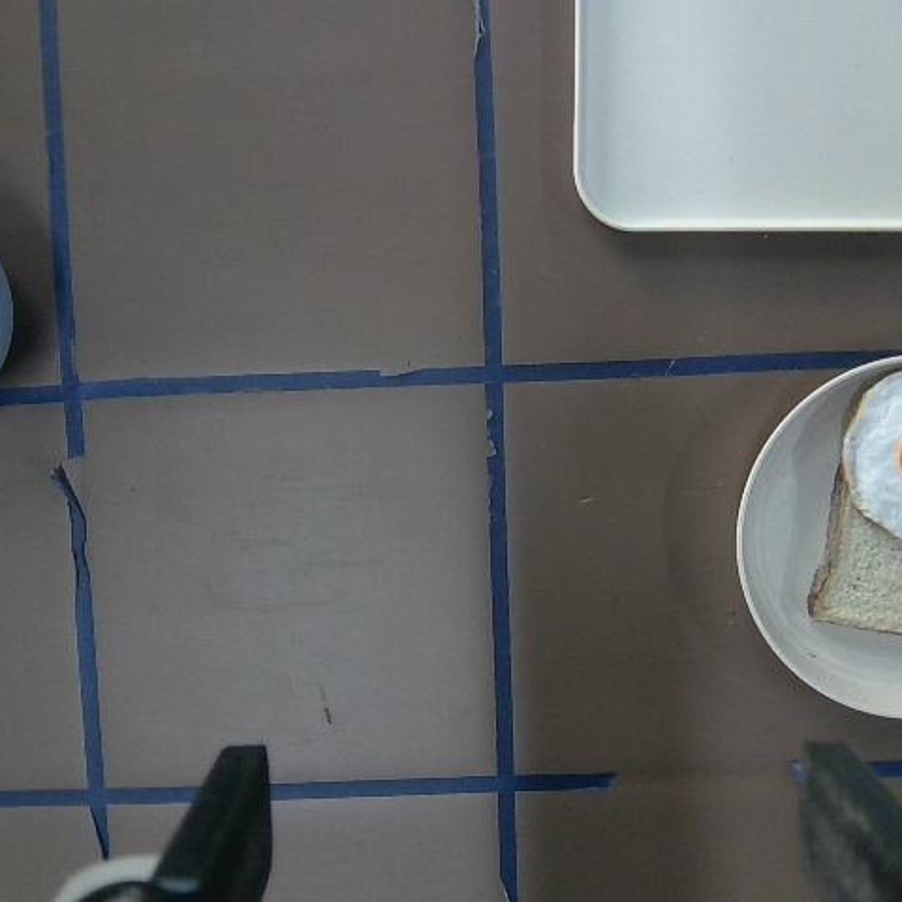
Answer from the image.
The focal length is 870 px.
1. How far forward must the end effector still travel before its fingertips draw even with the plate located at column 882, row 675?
around 12.7 inches
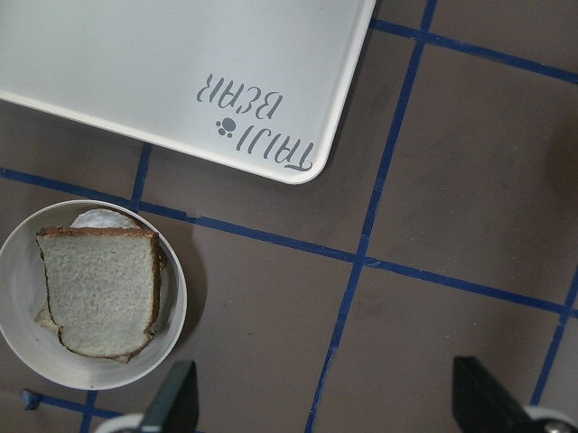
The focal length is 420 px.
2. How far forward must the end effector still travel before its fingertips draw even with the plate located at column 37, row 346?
around 11.0 inches
